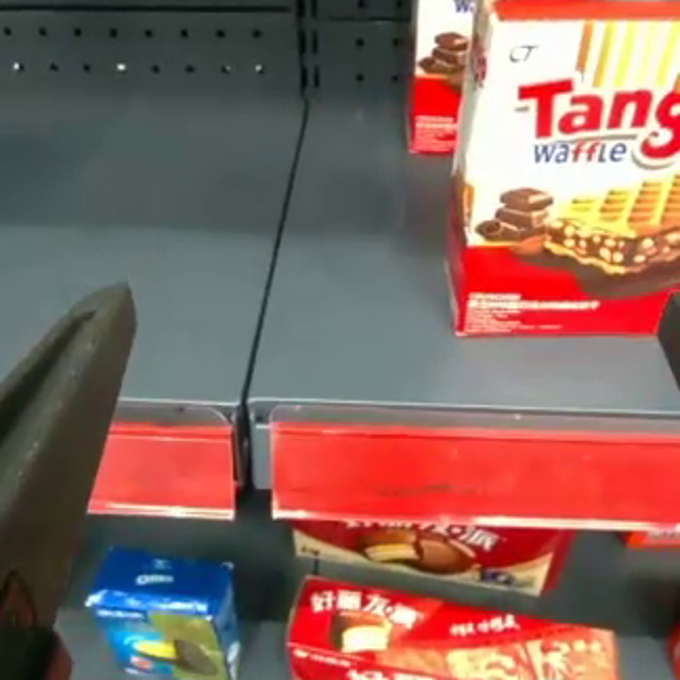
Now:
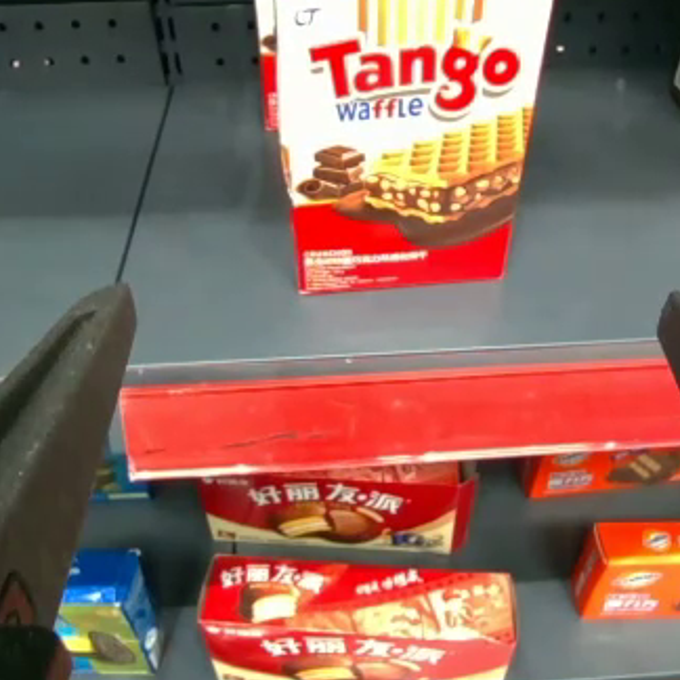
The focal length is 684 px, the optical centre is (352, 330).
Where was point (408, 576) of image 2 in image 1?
[505, 621]
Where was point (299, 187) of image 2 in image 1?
[477, 228]
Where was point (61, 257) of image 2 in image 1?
[207, 274]
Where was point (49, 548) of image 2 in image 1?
on the gripper
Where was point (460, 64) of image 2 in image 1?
[677, 110]
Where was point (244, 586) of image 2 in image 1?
[335, 612]
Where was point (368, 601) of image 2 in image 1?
[462, 643]
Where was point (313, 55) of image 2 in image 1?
[521, 93]
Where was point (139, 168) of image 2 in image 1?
[280, 185]
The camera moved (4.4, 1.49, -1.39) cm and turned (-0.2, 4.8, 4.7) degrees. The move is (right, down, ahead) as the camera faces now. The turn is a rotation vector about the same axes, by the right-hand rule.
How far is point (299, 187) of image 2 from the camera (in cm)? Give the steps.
Same point in image 1: (477, 228)
Lens distortion: small
Without the rotation = (477, 228) rotated by (0.2, -4.8, -4.7) degrees = (410, 219)
Shift in x = 410 - 299 = 111 px
Pixels from centre = 410 - 352 = 58 px
Depth = (focal length * move right - pixels from centre * move ahead) / shift = (684 * 4.4 - 58 * (-1.39)) / 111 = (3009.6 - (-80.62)) / 111 = 3090.22 / 111 = 27.8 cm
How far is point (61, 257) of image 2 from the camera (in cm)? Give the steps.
Same point in image 1: (207, 274)
Lens distortion: small
Without the rotation = (207, 274) rotated by (0.2, -4.8, -4.7) degrees = (142, 285)
Shift in x = 142 - 61 = 81 px
Pixels from centre = 142 - 352 = -210 px
Depth = (focal length * move right - pixels from centre * move ahead) / shift = (684 * 4.4 - (-210) * (-1.39)) / 81 = (3009.6 - 291.9) / 81 = 2717.7 / 81 = 33.6 cm
